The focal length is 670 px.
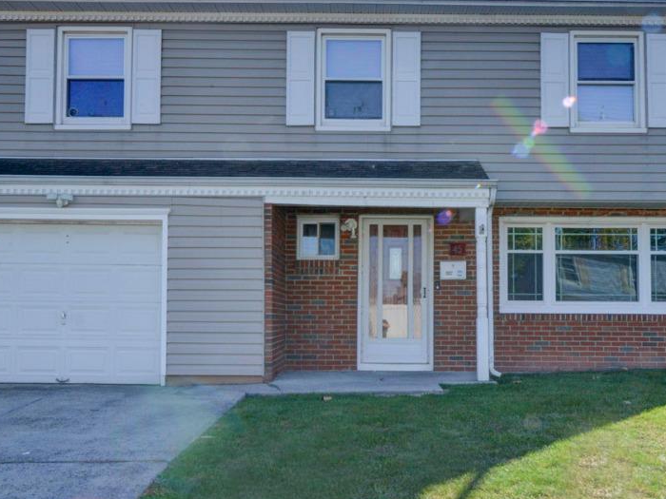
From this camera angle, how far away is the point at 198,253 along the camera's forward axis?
836cm

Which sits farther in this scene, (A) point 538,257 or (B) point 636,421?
(A) point 538,257

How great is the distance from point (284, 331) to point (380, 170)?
8.52 feet

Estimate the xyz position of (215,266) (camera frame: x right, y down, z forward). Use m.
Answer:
(-1.44, 0.23, 8.35)

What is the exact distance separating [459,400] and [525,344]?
3.12 metres

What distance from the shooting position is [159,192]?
331 inches

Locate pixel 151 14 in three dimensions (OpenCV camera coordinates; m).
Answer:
(-2.47, -3.21, 9.63)

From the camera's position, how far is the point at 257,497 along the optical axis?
142 inches

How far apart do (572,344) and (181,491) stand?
6991 millimetres

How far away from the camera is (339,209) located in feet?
31.2

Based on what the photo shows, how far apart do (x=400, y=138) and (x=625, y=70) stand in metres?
3.37

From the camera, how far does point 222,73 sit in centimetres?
959

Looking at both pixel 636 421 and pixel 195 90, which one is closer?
pixel 636 421

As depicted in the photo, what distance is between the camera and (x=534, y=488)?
362 centimetres

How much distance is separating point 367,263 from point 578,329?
3.16 metres

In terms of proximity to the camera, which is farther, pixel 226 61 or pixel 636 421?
pixel 226 61

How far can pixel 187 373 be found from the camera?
26.8 feet

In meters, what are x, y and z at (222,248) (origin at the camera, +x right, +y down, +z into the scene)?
(-1.35, 0.00, 8.36)

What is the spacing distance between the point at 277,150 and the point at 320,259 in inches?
63.5

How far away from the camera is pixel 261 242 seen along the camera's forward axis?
329 inches

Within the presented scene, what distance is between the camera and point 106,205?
27.6ft
